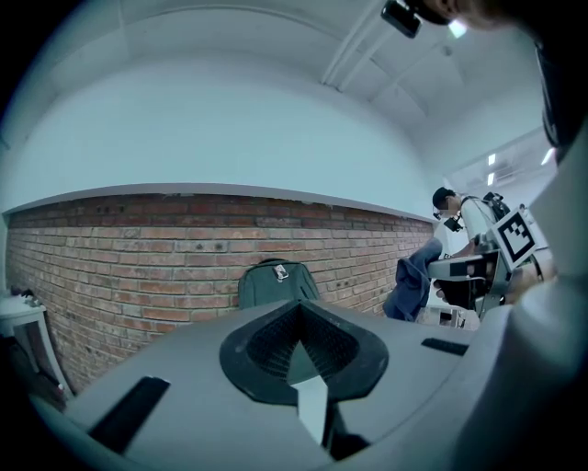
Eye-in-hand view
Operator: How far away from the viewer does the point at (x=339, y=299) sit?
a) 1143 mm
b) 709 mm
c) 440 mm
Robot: b
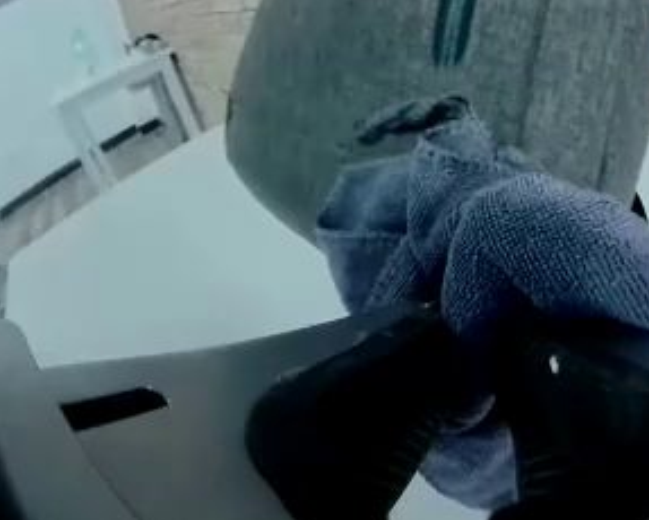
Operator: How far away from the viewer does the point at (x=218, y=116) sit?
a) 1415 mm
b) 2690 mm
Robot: a
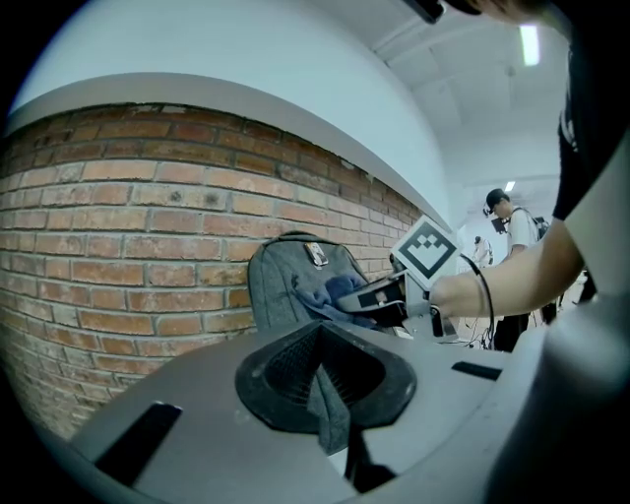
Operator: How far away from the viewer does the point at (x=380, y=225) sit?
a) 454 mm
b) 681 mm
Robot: b
